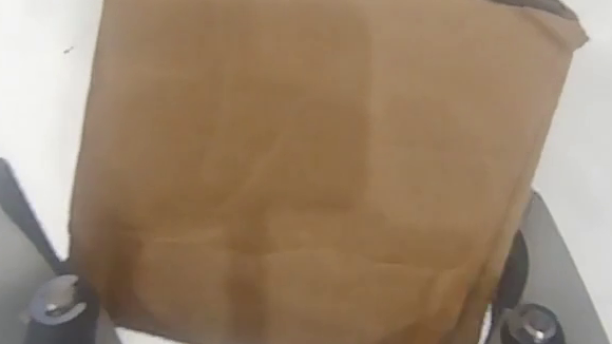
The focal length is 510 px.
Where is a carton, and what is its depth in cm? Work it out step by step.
Pixel: (324, 126)
Edge pixels: (90, 82), (524, 208)
Apparent size = √((524 - 90)² + (208 - 82)²) = 452 px
True size ≈ 8.1 cm
Distance = focal length × true size / apparent size = 510 × 8.1 / 452 = 9.1 cm
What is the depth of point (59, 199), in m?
0.180
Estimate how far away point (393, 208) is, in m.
0.092
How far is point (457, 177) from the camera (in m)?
0.090
